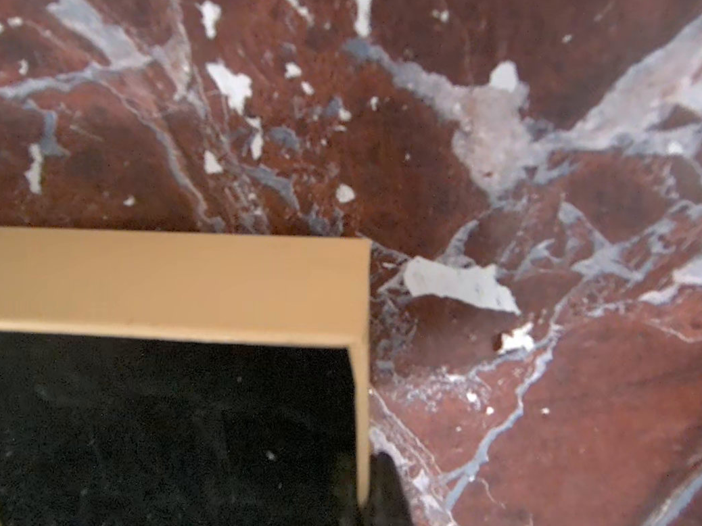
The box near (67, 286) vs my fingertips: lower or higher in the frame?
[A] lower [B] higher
[B] higher
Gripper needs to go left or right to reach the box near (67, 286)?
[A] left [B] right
[A] left
